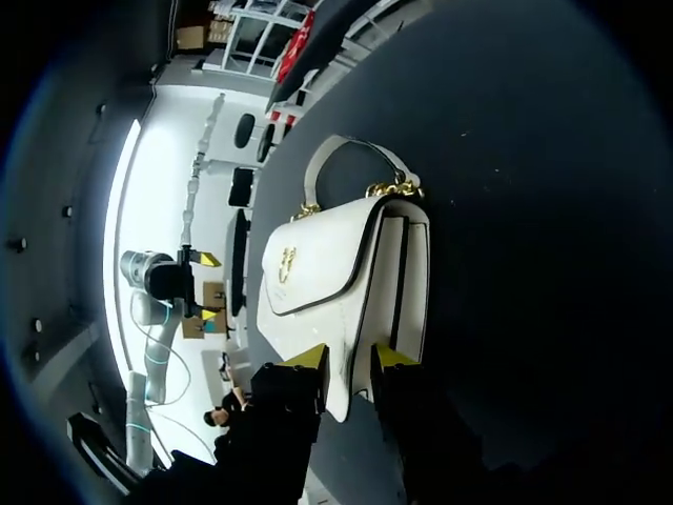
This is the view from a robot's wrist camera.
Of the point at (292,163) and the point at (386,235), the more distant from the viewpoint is the point at (292,163).
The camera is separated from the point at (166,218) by 2066 mm.
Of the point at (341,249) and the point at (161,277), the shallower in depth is the point at (341,249).
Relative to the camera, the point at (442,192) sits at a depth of 128 mm.
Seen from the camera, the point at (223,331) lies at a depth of 2338 mm.
